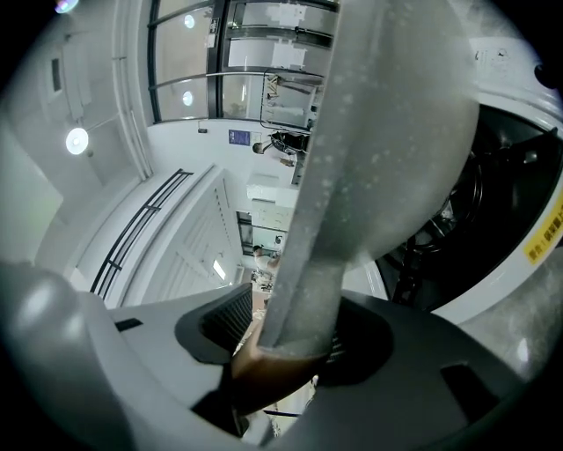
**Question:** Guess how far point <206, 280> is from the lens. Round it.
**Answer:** 116 inches

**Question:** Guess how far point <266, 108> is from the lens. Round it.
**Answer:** 64 inches

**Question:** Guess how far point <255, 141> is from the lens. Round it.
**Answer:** 81 inches

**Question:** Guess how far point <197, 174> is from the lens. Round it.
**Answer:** 84 inches

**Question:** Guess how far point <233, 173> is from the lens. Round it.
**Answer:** 102 inches

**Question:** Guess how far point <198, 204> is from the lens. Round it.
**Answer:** 76 inches

